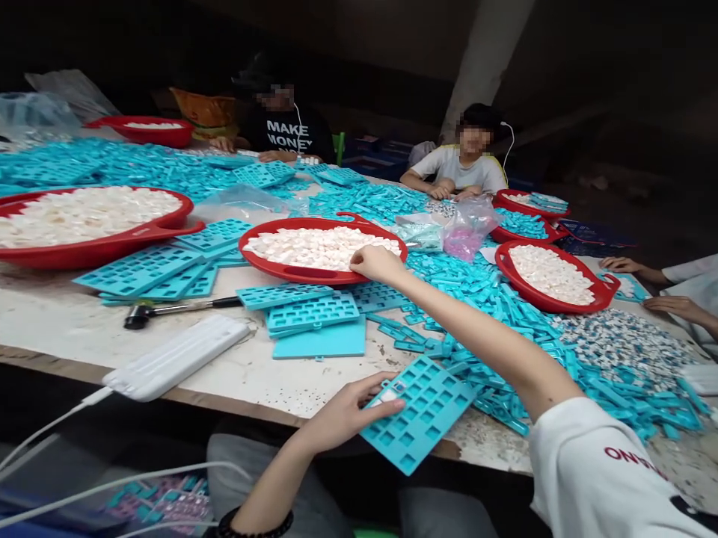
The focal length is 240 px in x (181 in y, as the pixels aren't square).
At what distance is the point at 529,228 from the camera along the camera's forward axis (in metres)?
0.711

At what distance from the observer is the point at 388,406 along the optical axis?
0.284 m

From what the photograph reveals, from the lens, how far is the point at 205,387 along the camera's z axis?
0.386 metres

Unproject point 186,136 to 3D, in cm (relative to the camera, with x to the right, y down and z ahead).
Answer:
(-74.0, -78.6, 127.5)

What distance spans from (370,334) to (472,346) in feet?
0.726

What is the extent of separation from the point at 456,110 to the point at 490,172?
1524 mm

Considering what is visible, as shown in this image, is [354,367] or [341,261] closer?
[354,367]

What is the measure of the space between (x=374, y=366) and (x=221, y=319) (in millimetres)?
269

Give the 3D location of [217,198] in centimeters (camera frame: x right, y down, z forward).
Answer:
(-42.1, -29.1, 86.3)

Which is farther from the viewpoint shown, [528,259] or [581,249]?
[581,249]

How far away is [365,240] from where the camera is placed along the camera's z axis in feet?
1.863

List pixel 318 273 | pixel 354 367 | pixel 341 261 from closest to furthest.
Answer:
1. pixel 354 367
2. pixel 318 273
3. pixel 341 261

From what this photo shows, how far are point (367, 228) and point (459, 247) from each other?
27.1cm

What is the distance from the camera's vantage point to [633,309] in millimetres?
517

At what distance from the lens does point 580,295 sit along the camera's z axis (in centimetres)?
46.2

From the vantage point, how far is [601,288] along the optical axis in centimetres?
46.6

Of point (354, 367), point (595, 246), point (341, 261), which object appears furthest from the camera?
point (595, 246)

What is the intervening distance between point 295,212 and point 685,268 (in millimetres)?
1463

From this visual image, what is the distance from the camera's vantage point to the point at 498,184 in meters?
1.067

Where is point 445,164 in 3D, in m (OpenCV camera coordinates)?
(0.444, -0.719, 1.160)

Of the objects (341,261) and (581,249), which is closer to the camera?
(341,261)

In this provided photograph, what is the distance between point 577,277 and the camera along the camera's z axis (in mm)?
503

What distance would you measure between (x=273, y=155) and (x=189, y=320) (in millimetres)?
1100
